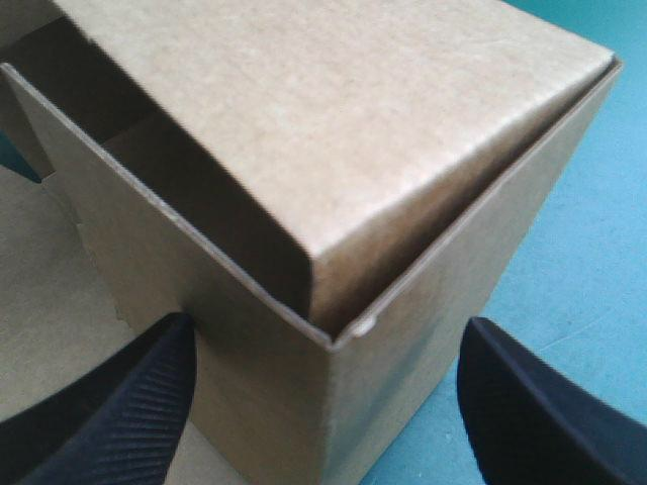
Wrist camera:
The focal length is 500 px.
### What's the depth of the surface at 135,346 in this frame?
0.099 meters

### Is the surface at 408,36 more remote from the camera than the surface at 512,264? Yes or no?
No

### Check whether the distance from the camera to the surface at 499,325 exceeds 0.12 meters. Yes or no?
Yes

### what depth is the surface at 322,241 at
0.076 meters

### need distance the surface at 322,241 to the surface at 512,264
0.247 meters

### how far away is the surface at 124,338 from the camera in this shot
0.279 meters

